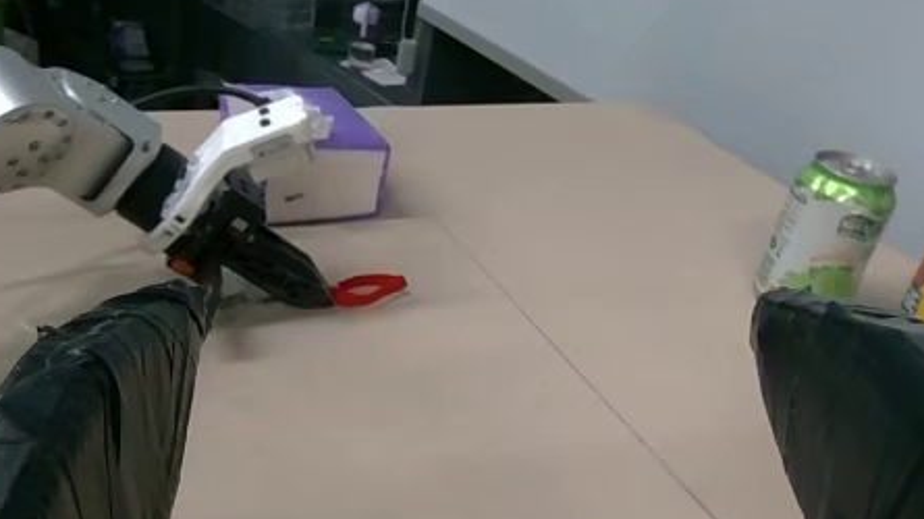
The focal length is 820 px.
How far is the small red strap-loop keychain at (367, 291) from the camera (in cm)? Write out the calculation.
Physical span ≈ 4.2 cm
Edges: (335, 291), (401, 291)
Span in the image = 401 - 335 = 66 px
Distance = focal length * physical span / span in the image = 820 * 4.2 / 66 = 52.2 cm
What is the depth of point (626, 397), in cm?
46.2
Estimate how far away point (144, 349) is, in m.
0.079
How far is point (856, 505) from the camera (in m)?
0.077
